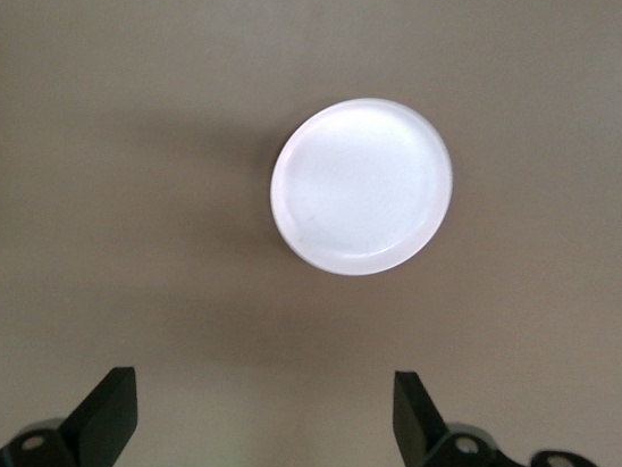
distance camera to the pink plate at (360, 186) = 47 cm
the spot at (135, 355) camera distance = 51 cm
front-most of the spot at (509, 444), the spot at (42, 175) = the spot at (42, 175)
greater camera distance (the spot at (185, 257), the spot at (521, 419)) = the spot at (521, 419)
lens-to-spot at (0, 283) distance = 47 cm
